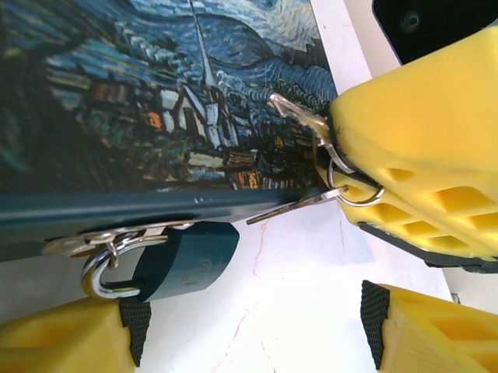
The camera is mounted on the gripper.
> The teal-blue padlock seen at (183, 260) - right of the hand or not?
no
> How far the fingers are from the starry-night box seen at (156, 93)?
~6.7 centimetres
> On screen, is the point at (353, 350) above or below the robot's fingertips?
below
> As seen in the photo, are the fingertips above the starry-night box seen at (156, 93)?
no
